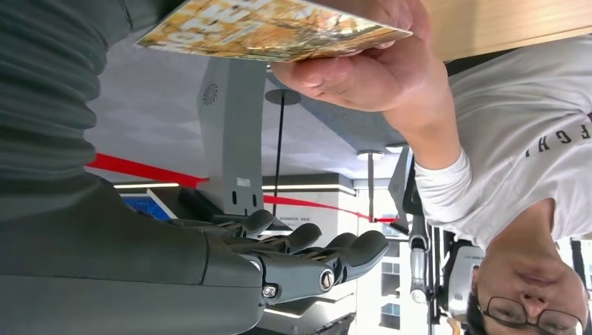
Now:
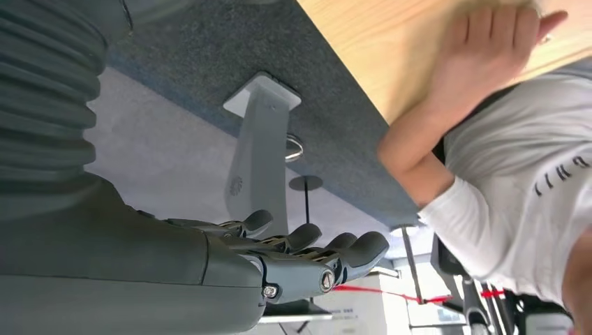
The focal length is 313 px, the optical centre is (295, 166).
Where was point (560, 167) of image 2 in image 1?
[543, 138]
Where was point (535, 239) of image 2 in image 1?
[497, 199]
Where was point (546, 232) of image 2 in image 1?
[509, 194]
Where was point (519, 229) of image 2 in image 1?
[485, 189]
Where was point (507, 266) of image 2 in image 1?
[462, 223]
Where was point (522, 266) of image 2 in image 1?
[474, 222]
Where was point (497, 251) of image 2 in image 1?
[460, 206]
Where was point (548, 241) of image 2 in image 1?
[508, 202]
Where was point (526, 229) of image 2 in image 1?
[492, 190]
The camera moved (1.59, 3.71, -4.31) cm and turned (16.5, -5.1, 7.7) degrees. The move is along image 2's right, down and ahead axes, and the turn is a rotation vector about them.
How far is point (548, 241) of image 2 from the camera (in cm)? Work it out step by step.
Same point in image 1: (508, 202)
Lens distortion: small
Without the rotation = (508, 202) rotated by (-16.5, 5.1, -7.7) degrees = (578, 269)
Shift in x = 578 - 548 = 30 px
Pixels from centre = 578 - 295 = 283 px
Depth = (focal length * move right - pixels from centre * move ahead) / shift = (313 * 1.59 - 283 * (-4.31)) / 30 = (497.67 - (-1219.73)) / 30 = 1717.4 / 30 = 57.2 cm
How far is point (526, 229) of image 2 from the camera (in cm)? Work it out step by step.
Same point in image 1: (492, 190)
Lens distortion: small
Without the rotation = (492, 190) rotated by (-16.5, 5.1, -7.7) degrees = (554, 257)
Shift in x = 554 - 526 = 28 px
Pixels from centre = 554 - 295 = 259 px
Depth = (focal length * move right - pixels from centre * move ahead) / shift = (313 * 1.59 - 259 * (-4.31)) / 28 = (497.67 - (-1116.29)) / 28 = 1613.96 / 28 = 57.6 cm
